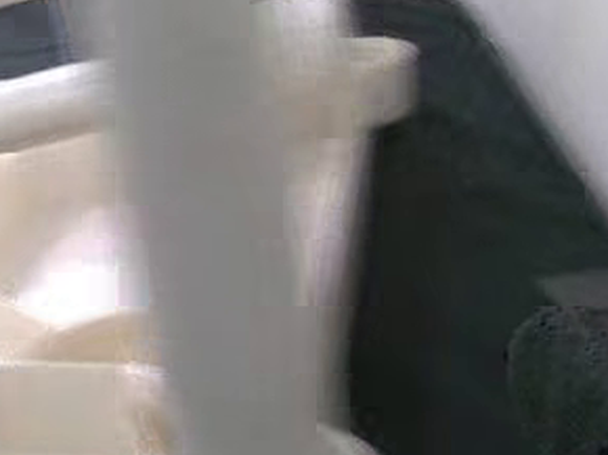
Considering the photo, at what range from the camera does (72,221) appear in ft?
1.349

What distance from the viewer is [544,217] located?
0.388 m

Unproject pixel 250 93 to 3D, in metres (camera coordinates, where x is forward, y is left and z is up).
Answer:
(0.143, 0.009, 0.022)

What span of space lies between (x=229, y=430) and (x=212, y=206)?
0.051 metres

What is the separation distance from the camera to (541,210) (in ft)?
1.287

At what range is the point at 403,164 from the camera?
1.477ft

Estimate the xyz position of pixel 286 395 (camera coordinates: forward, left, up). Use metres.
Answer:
(0.170, 0.004, -0.033)

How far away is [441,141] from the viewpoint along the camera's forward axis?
0.474 meters

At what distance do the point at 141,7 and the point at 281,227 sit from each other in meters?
0.046

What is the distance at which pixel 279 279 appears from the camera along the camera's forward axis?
0.160 m

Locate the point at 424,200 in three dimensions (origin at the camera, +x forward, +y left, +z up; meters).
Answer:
(0.413, -0.055, 0.012)

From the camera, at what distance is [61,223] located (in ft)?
1.340

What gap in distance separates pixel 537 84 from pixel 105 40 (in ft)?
1.429

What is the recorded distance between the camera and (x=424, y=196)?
416mm

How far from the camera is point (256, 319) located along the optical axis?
16.1cm

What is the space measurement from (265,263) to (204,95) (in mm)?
33
